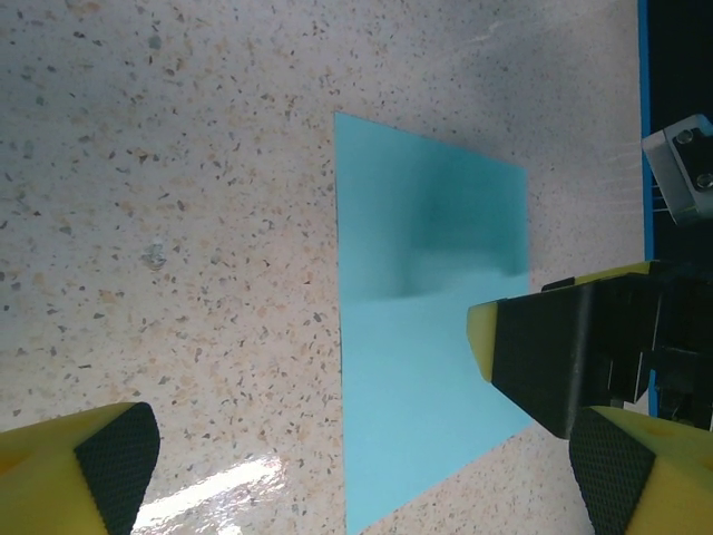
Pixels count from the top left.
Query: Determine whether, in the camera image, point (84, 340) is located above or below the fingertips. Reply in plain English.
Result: Point (84, 340) appears above the fingertips in the camera image.
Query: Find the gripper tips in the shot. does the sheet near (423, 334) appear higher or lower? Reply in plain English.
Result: In the shot, the sheet near (423, 334) appears higher than the gripper tips.
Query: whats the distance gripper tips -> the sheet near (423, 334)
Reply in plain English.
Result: 15.3 centimeters, roughly.
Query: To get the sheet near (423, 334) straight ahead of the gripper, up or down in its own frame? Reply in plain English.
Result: The gripper should go down.
